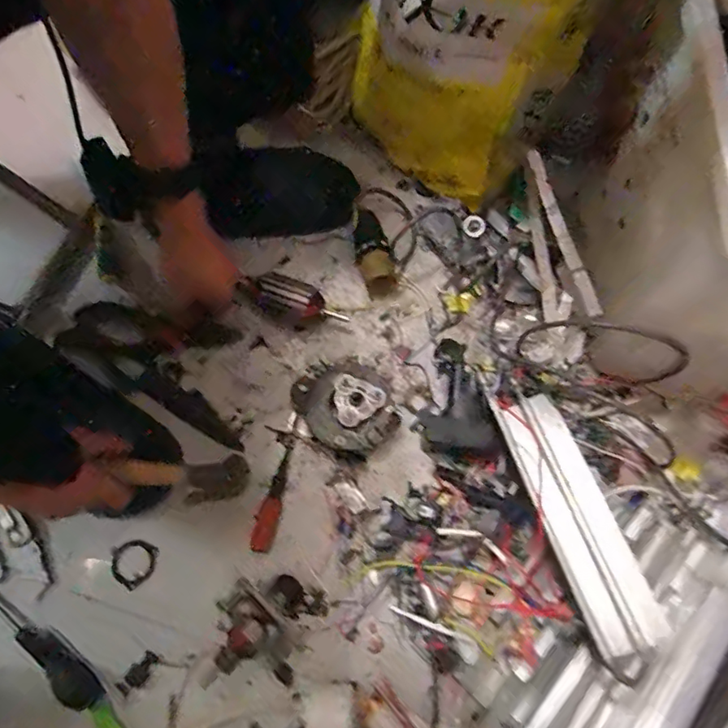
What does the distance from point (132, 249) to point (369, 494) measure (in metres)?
0.422

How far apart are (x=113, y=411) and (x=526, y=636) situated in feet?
1.680

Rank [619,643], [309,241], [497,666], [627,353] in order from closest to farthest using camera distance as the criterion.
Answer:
1. [619,643]
2. [497,666]
3. [627,353]
4. [309,241]

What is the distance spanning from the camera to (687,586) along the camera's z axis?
57.9cm

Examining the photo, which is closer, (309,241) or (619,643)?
(619,643)

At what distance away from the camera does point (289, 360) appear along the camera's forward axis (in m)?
0.652

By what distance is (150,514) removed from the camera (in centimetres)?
58.6

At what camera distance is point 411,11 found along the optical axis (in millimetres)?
522

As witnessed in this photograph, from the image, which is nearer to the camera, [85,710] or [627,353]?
[85,710]

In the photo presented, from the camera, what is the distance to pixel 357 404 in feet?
1.930

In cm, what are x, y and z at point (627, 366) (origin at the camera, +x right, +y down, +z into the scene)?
(30.9, 0.2, 62.2)

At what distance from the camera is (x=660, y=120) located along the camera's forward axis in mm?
518

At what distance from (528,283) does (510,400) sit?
0.520 ft

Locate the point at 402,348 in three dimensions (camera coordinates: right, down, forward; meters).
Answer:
(0.048, -0.019, 0.667)

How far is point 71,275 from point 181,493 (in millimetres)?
302

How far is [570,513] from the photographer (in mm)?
550

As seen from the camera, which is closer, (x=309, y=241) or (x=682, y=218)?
(x=682, y=218)

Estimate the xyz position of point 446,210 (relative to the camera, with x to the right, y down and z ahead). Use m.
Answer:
(0.107, -0.200, 0.689)

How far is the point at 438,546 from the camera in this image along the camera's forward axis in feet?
1.902

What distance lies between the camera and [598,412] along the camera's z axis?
63.3cm

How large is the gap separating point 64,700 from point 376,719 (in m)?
0.307

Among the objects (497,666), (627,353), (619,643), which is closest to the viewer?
(619,643)

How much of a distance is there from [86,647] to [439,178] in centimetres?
68.6
